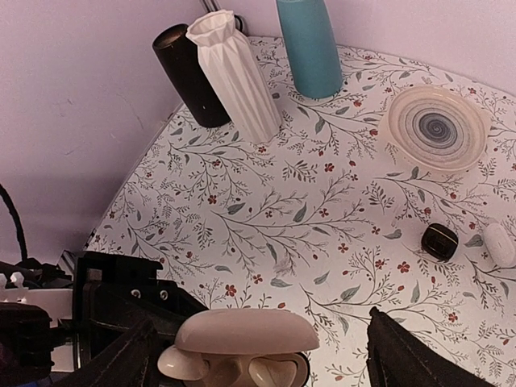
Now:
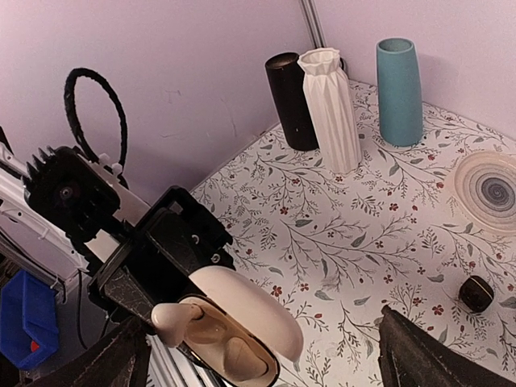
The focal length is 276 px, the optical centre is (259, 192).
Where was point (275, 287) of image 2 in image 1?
[227, 286]
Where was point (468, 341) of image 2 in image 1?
[443, 290]
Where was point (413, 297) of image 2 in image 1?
[374, 260]
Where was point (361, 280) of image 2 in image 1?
[315, 257]
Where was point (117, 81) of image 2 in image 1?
[0, 111]
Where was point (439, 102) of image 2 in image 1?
[354, 42]
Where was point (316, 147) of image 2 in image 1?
[229, 120]
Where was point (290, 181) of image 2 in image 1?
[210, 164]
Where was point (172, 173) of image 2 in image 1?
[88, 189]
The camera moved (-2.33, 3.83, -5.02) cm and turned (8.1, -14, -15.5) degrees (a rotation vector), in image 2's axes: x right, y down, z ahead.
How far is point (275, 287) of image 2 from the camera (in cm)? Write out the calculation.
Same point in image 1: (227, 286)
Lens distortion: too large to triangulate
Depth by eye: about 43.3 cm
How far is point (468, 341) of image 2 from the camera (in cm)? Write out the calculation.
Same point in image 1: (443, 290)
Lens distortion: too large to triangulate
Depth by eye: about 26.2 cm
